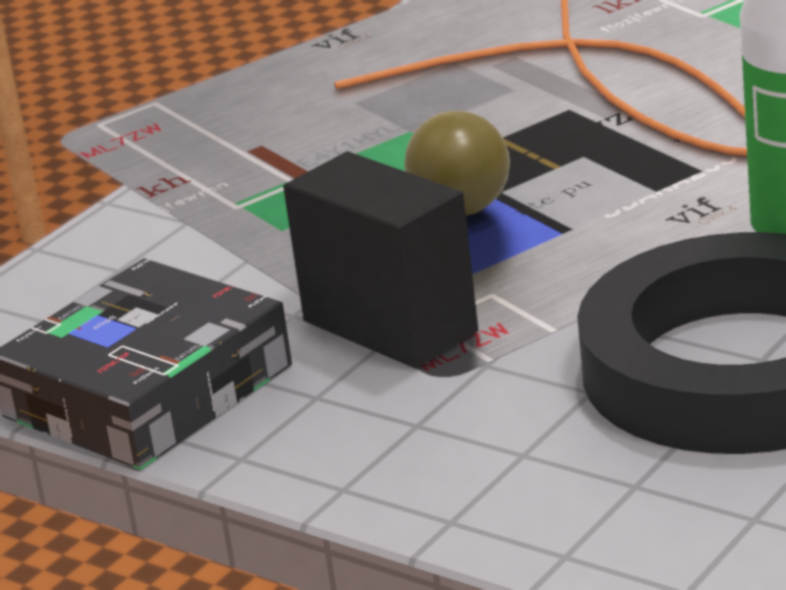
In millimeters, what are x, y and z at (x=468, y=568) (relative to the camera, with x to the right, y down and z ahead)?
(24, 89, 827)

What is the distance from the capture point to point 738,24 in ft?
3.87

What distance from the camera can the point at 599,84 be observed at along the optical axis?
113.1 centimetres

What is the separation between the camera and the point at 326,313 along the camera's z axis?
0.97 m

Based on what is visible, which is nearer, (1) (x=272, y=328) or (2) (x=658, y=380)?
(2) (x=658, y=380)

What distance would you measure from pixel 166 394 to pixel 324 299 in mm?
89

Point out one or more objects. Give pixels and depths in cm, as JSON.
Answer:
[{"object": "box", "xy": [142, 362], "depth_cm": 91.1}]

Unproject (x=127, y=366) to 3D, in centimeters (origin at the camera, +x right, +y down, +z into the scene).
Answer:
(-9.5, 2.5, 91.0)

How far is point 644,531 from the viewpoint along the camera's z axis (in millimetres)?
834

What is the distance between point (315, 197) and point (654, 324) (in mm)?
133

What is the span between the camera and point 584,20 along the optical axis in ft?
3.95

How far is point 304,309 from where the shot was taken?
0.98 metres

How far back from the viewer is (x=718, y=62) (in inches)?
45.04

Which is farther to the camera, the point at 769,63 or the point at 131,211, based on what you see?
the point at 131,211

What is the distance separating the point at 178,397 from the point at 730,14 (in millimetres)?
403

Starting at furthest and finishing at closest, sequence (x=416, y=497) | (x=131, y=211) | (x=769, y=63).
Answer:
(x=131, y=211) > (x=769, y=63) > (x=416, y=497)

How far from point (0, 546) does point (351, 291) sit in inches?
61.13

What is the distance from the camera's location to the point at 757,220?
967mm
